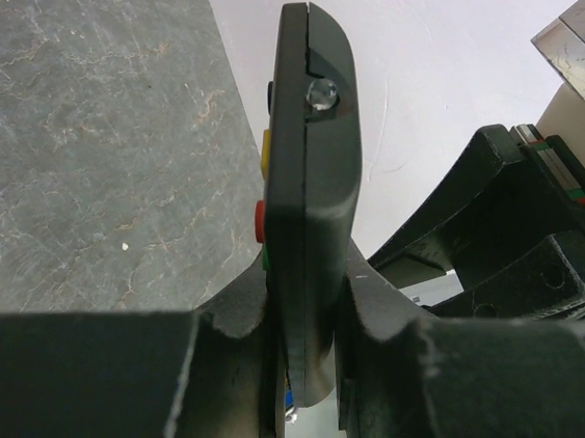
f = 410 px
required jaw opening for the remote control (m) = 0.012
